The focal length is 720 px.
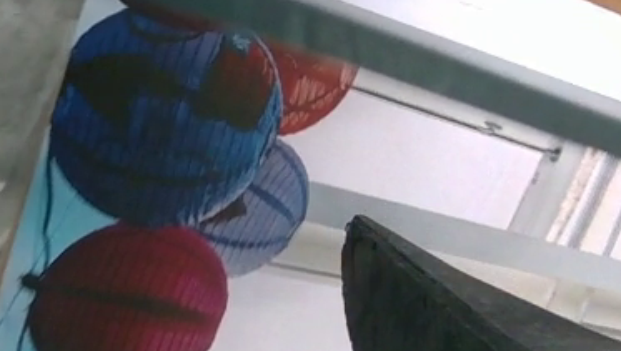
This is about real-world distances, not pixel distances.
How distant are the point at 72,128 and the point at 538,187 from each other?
0.172 meters

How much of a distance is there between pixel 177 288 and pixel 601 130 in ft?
0.544

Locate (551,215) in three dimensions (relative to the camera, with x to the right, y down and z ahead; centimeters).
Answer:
(8.6, 1.4, 28.9)

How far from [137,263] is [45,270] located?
0.090ft

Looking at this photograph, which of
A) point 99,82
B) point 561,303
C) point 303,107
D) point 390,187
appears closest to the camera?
point 99,82

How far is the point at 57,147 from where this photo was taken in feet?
0.621

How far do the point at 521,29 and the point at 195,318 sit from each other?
0.141 m

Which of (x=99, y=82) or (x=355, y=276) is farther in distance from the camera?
(x=99, y=82)

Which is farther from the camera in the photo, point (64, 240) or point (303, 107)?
point (303, 107)

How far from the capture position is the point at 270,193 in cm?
22.6

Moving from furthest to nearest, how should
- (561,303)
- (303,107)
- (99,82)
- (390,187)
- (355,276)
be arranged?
(561,303), (390,187), (303,107), (99,82), (355,276)

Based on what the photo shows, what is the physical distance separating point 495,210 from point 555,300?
5.7 cm

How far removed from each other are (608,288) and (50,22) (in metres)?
0.247

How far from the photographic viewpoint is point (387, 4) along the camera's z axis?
0.223 metres

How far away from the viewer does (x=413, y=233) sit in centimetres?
26.1

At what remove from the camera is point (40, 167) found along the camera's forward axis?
190 mm

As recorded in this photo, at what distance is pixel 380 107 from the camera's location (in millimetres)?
235

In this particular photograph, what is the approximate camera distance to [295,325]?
0.251m

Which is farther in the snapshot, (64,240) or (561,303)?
(561,303)

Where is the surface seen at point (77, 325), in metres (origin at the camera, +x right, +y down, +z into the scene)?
(-0.070, 0.046, 0.210)

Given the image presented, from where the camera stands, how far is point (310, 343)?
0.842 feet

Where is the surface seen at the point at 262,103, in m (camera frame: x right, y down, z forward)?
(-0.015, -0.021, 0.213)

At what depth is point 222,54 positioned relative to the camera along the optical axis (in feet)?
0.662
